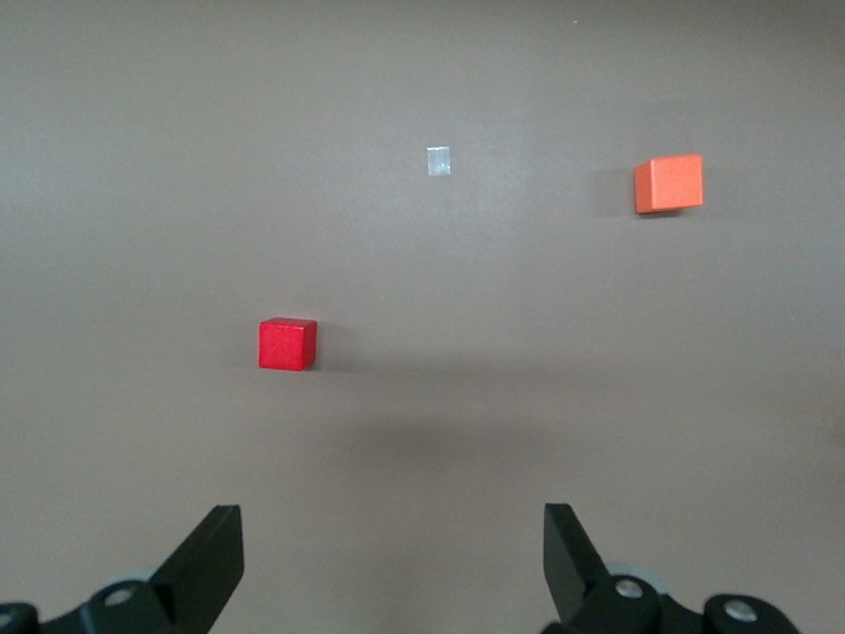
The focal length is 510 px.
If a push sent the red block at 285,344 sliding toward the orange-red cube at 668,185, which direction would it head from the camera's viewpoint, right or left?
right
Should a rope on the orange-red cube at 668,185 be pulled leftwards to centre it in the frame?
yes
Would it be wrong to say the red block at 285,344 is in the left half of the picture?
no
